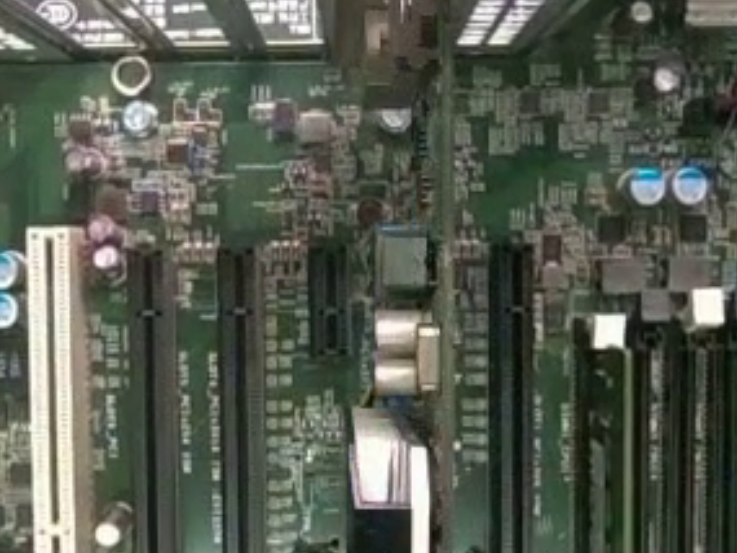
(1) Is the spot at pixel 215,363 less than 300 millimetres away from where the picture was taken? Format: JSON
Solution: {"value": true}
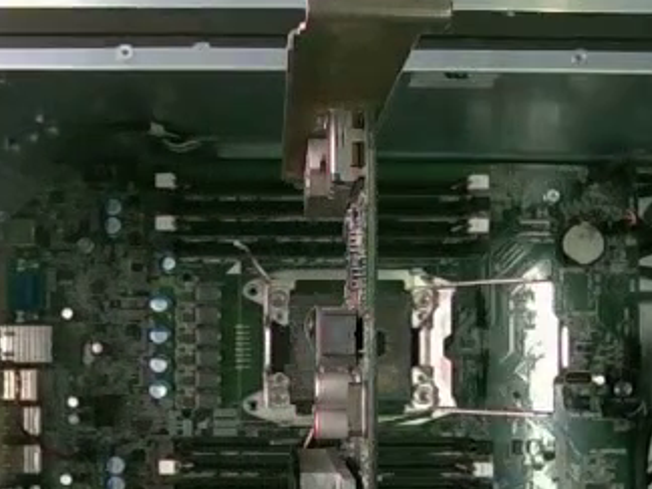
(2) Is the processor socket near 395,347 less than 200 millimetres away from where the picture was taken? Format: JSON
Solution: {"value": false}
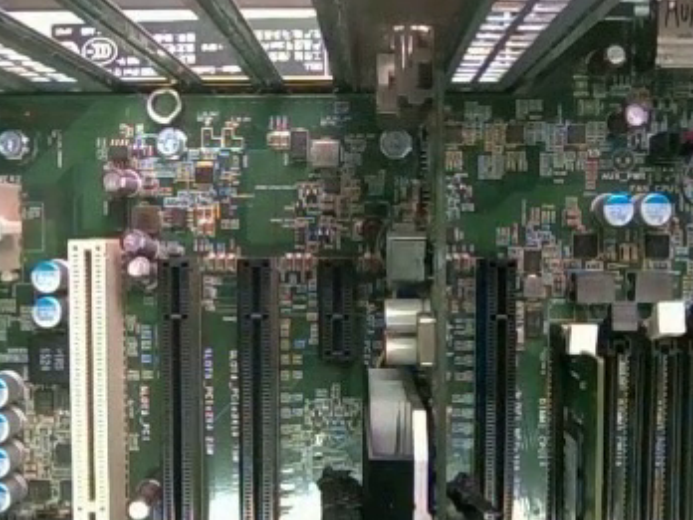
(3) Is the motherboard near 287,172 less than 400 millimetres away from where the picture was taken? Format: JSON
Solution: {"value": true}
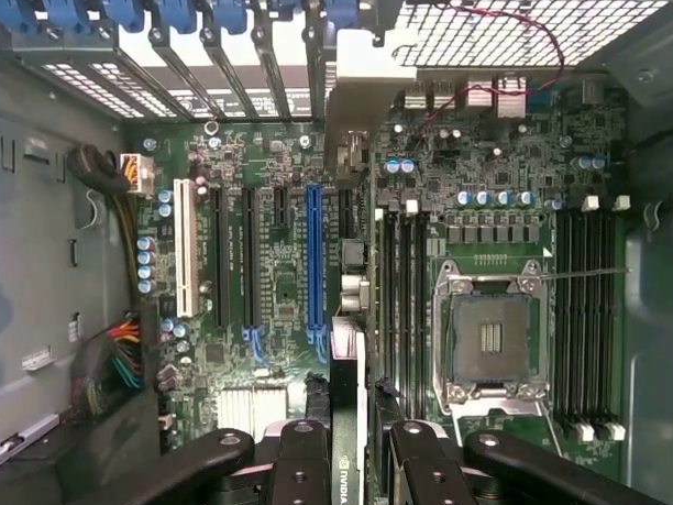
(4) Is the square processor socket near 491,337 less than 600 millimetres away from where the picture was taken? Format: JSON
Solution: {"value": true}
